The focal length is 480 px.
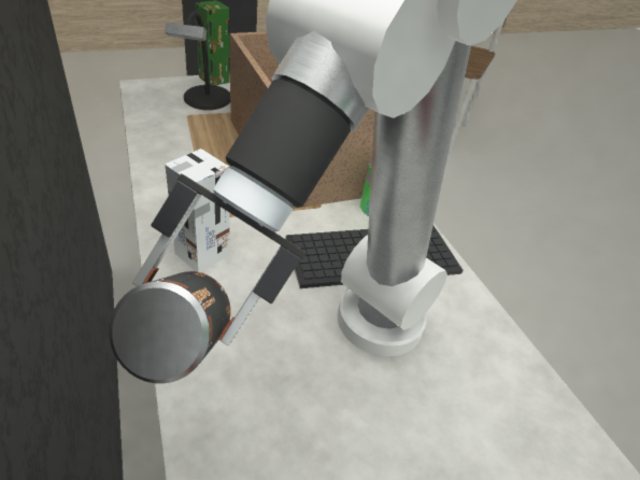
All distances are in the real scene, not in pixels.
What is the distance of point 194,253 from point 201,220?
0.073 m

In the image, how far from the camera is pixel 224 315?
0.400 meters

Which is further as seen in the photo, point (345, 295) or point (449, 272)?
point (449, 272)

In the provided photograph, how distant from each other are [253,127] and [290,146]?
0.035m

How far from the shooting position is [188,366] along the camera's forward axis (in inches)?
13.03

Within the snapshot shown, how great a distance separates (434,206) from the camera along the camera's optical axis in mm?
568

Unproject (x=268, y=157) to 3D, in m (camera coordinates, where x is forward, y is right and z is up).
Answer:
(0.350, -0.038, 0.060)

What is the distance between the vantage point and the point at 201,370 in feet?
2.225

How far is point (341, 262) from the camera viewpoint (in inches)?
34.15

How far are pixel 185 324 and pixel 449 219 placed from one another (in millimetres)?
2142

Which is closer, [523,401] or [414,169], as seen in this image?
[414,169]

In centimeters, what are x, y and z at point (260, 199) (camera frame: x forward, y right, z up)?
(35.6, -4.5, 3.0)

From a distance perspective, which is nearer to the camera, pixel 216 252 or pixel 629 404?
pixel 216 252

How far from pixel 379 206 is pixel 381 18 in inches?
10.57

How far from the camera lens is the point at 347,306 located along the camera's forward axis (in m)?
0.762

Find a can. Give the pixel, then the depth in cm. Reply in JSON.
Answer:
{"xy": [169, 325], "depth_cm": 33.0}

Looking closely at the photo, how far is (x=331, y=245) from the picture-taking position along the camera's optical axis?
35.17 inches

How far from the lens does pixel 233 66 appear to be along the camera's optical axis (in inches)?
44.04

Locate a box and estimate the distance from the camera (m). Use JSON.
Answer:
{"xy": [215, 41], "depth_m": 1.312}
